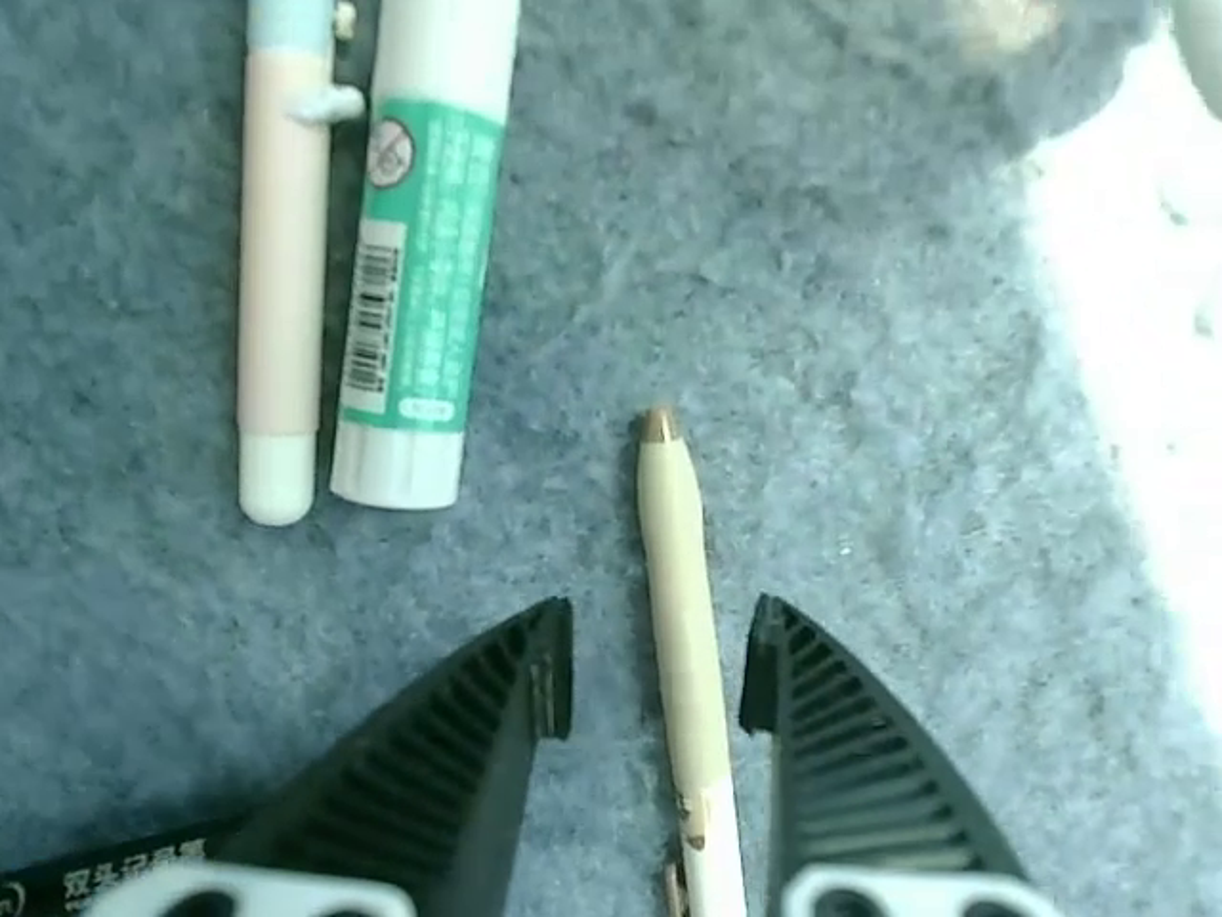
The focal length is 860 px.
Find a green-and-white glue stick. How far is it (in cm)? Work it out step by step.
Position in the image: (424, 251)
Edges: (358, 244), (487, 258)
Size in pixels = sqrt((487 - 358)^2 + (258 - 244)^2) = 130 px
True size: about 1.9 cm
Depth = focal length * true size / size in pixels = 860 * 1.9 / 130 = 12.6 cm
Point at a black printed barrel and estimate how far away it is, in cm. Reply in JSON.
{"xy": [96, 885], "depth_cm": 14.1}
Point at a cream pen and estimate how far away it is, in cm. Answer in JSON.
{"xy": [673, 554], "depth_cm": 14.7}
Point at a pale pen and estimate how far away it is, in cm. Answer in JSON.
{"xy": [283, 251], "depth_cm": 13.0}
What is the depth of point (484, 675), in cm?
10.9
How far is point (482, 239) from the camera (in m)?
0.130
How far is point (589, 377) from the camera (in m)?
0.147
